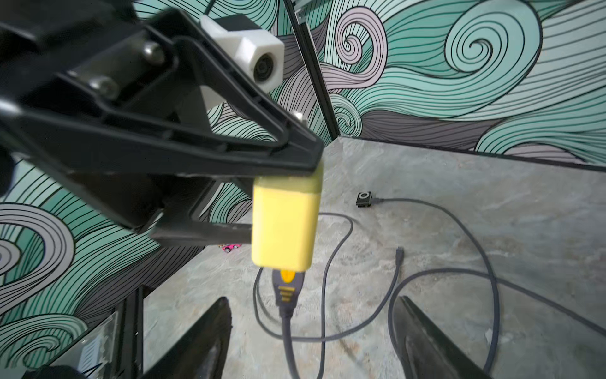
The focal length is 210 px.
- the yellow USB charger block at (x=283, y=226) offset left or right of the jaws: 1.1 centimeters left
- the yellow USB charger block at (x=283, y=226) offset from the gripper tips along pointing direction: 0.8 centimeters
